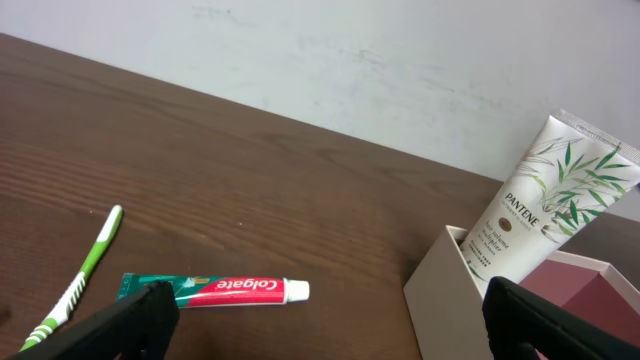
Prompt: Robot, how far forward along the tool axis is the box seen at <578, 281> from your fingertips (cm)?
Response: The box seen at <578, 281> is 17.9 centimetres ahead.

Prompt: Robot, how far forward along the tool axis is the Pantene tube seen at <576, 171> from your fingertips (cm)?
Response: The Pantene tube seen at <576, 171> is 11.8 centimetres ahead.

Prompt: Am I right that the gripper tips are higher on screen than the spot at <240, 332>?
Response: Yes.

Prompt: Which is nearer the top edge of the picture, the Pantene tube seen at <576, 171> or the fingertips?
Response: The Pantene tube seen at <576, 171> is nearer the top of the picture than the fingertips.

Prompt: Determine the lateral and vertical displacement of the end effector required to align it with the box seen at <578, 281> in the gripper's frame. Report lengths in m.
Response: In the tool frame, pointing the fingers straight at the box seen at <578, 281> calls for a shift of 0.261 metres right and 0.164 metres down.

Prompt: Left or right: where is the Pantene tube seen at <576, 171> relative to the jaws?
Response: Easy: right.

